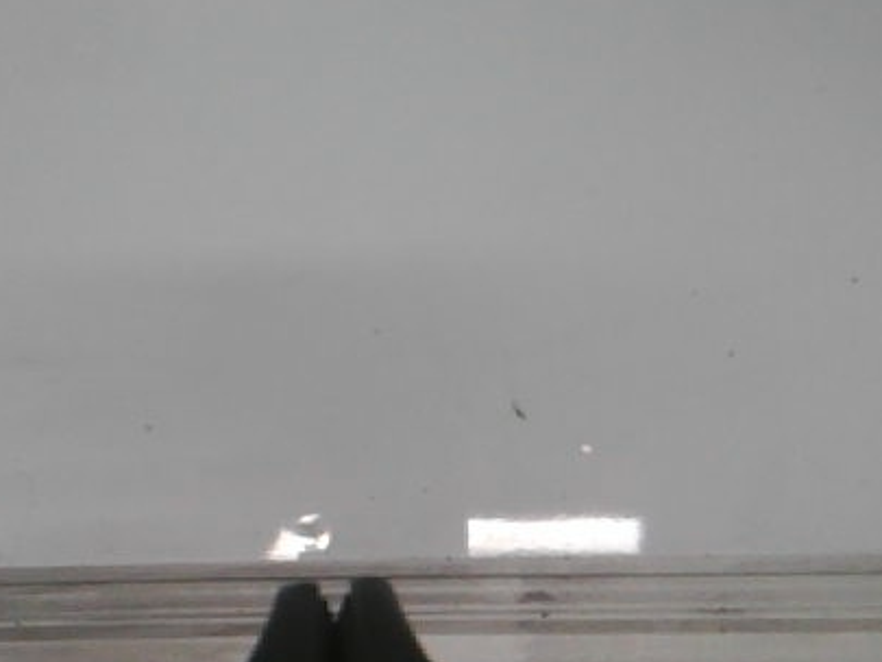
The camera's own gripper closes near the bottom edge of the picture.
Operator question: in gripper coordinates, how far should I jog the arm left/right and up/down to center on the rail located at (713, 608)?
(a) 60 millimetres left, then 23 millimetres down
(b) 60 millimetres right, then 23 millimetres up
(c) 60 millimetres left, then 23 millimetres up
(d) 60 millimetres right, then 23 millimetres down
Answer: (d) 60 millimetres right, then 23 millimetres down
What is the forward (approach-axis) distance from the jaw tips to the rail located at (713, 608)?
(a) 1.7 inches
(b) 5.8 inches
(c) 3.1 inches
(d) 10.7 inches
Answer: (a) 1.7 inches
